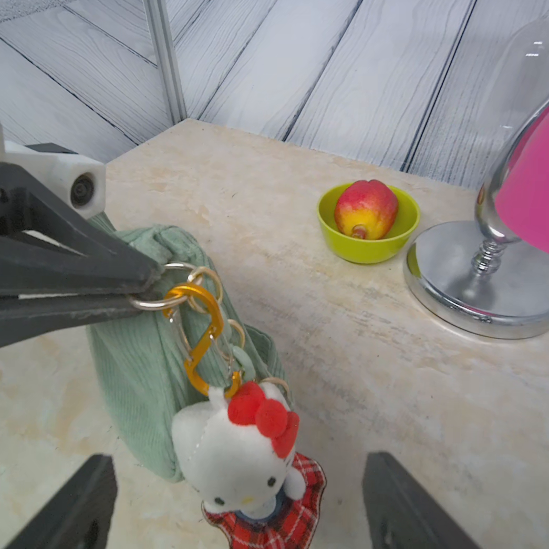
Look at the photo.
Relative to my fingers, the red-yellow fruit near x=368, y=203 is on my right.
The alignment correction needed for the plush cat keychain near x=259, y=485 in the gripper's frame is 0.7 cm to the right and 5.0 cm down.
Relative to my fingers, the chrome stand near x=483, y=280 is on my right.
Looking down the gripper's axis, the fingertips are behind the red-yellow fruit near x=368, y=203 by 29.6 cm.
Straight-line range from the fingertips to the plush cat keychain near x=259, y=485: 5.6 cm.
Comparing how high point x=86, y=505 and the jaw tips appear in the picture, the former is lower.
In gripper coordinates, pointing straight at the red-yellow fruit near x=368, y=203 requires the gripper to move down.
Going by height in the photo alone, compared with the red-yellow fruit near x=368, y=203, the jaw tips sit lower.
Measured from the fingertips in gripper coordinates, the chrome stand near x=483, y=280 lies 23.4 cm to the right, 8.6 cm down and 23.5 cm forward.
